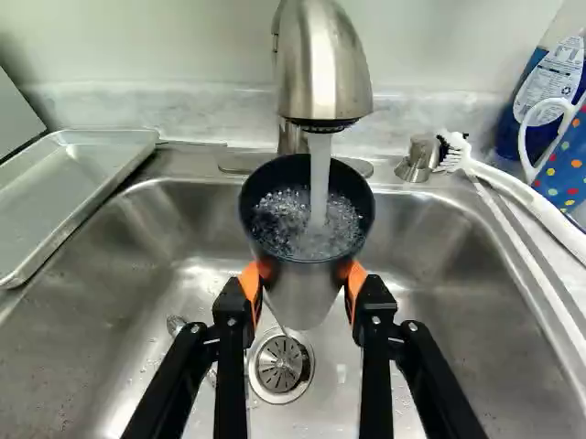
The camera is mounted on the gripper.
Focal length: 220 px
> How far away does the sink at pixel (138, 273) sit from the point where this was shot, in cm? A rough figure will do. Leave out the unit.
38
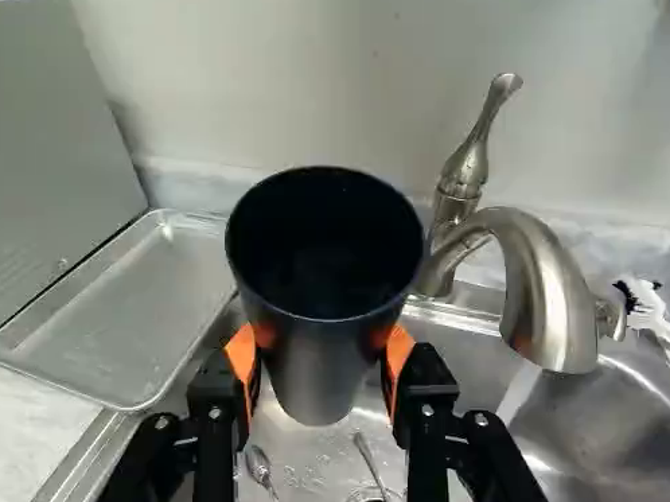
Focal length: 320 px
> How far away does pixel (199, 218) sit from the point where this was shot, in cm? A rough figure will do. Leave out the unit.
55
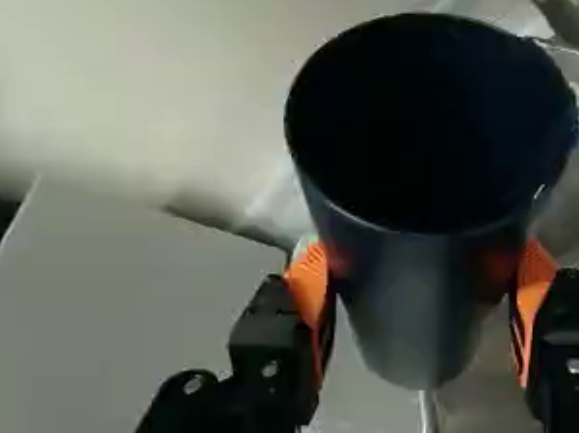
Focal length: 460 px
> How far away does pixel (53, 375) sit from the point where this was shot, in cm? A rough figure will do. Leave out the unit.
48
